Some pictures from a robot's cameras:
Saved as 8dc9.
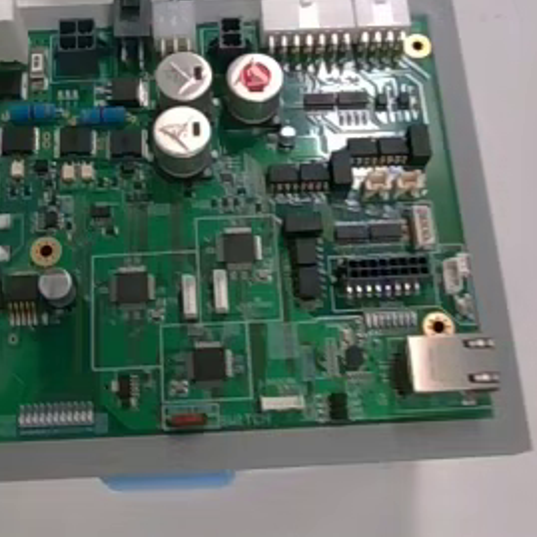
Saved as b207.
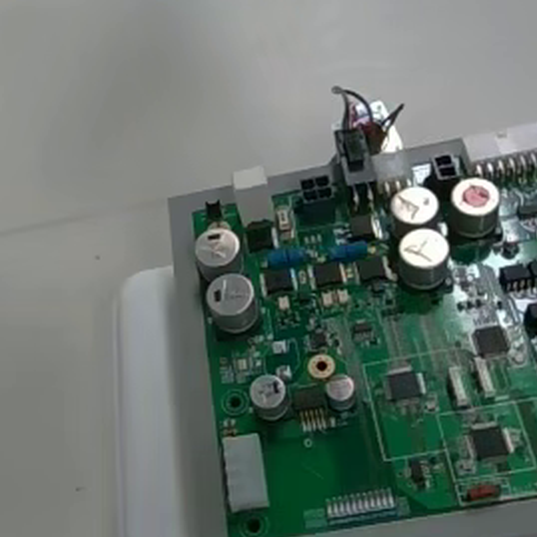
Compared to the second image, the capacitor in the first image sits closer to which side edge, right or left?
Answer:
left
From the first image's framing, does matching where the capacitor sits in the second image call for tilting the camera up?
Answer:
yes
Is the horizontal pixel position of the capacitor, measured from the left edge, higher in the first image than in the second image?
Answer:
no
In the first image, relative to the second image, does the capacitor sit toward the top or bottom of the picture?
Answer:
top
